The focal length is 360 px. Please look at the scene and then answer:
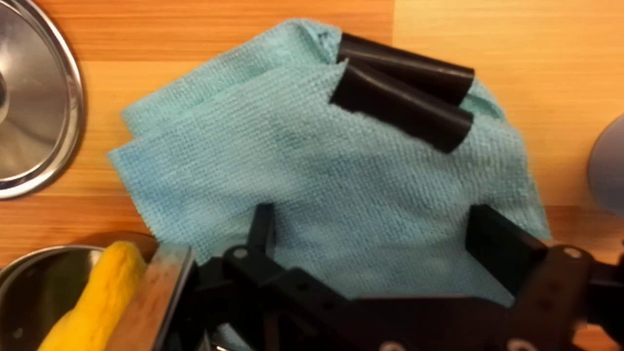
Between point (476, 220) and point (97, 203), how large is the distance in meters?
0.188

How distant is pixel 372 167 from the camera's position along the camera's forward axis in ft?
0.494

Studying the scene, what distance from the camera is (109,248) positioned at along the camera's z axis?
0.467 ft

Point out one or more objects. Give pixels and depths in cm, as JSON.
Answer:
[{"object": "black double clip-like strip", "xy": [404, 92], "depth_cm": 14.1}]

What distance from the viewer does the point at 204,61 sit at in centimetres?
17.0

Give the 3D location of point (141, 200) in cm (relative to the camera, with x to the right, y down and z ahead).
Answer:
(-7.6, 1.1, 15.9)

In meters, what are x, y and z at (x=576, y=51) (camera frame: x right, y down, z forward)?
(0.118, -0.056, 0.160)

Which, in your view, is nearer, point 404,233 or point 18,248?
point 404,233

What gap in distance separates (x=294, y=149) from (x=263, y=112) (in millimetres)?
20

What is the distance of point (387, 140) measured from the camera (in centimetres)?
14.8

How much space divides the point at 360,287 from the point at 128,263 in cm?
10.1

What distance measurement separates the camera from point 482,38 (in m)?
0.161

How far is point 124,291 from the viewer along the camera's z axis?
5.38 inches

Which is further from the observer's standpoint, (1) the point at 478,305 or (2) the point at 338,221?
(2) the point at 338,221

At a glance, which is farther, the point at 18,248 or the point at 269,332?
the point at 18,248

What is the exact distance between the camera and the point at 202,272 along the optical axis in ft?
0.369

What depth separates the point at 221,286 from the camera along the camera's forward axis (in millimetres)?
111

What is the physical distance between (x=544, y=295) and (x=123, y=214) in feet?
0.618
